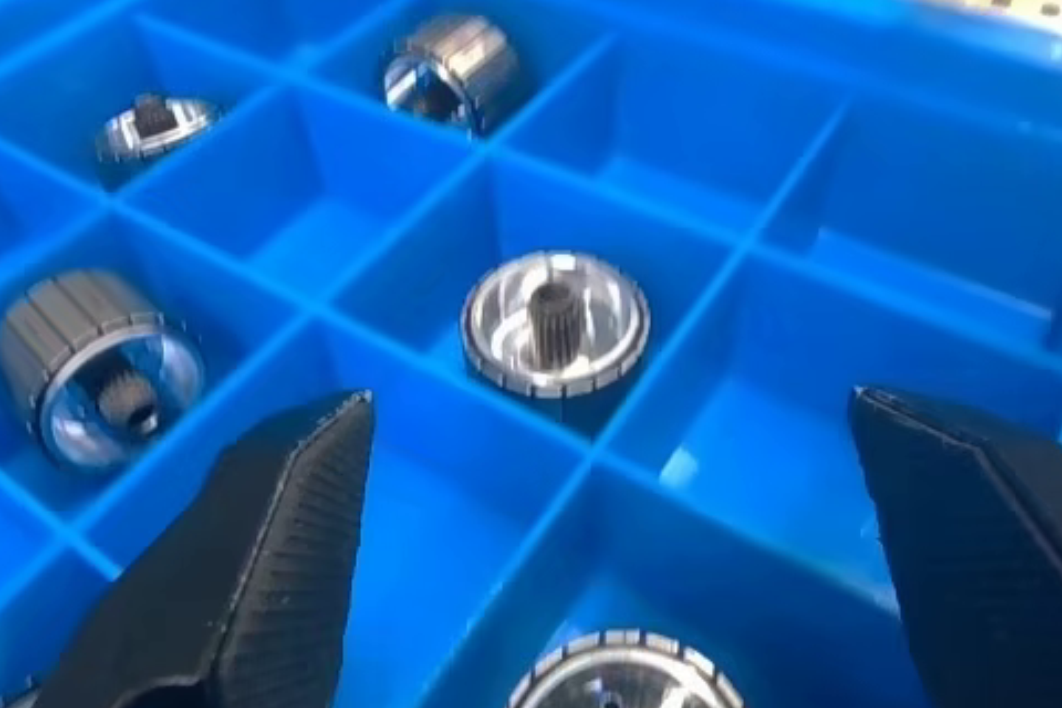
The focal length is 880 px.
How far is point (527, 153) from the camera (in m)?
0.186
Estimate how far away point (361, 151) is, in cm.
19.7
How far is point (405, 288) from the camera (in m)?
0.168
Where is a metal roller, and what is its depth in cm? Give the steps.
Pixel: (100, 368)
Edge pixels: (23, 420), (158, 312)
Size in the image = √((158 - 23)² + (420 - 312)²) = 173 px
Actual size ≈ 3.0 cm
Depth = focal length × actual size / size in the image = 880 × 3.0 / 173 = 15.3 cm
